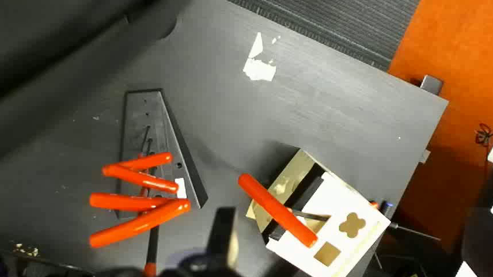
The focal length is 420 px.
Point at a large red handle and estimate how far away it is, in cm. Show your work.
Location: (250, 184)
Edges: (239, 176), (313, 244)
Apparent size = sqrt((313 - 239)^2 + (244 - 176)^2) = 100 px
Physical size ≈ 12.6 cm
Distance from the camera = focal length * physical size / apparent size = 420 * 12.6 / 100 = 52.9 cm
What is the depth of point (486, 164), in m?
1.787
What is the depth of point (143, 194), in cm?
66.9
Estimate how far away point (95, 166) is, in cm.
68.4
